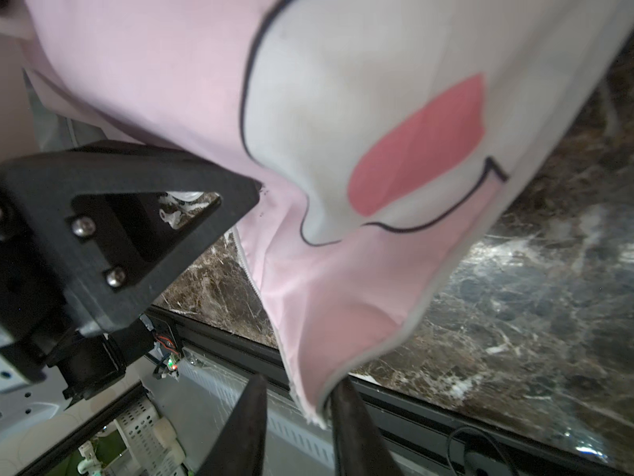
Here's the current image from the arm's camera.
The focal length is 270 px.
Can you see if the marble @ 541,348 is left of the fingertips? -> nope
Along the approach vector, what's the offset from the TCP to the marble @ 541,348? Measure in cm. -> approx. 3.4 centimetres
